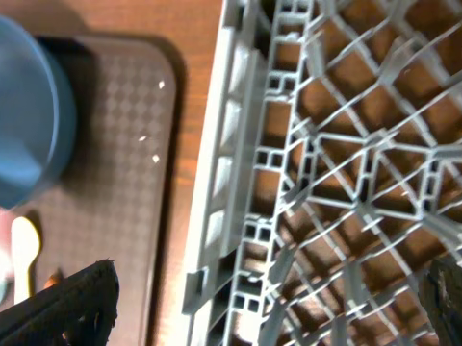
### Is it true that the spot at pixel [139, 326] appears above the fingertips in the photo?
no

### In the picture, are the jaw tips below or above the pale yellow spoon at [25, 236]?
below

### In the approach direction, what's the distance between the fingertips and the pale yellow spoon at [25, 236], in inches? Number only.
8.2

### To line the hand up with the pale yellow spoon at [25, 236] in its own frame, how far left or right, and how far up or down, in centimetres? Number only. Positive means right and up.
-26.9, -13.8

